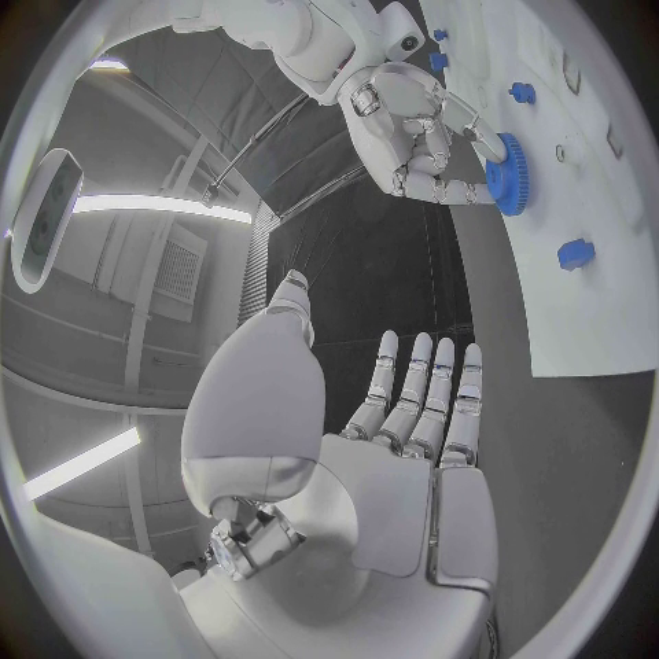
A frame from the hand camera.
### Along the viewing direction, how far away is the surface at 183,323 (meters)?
Approx. 1.957 meters.

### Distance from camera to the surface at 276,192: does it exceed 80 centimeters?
Yep.

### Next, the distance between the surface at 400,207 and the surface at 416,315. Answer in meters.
Approx. 0.439 meters.

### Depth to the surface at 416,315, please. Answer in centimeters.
Approx. 73.8 centimeters.

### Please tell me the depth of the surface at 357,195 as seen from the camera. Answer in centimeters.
Approx. 97.4 centimeters.

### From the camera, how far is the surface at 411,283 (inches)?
Approx. 30.0 inches.

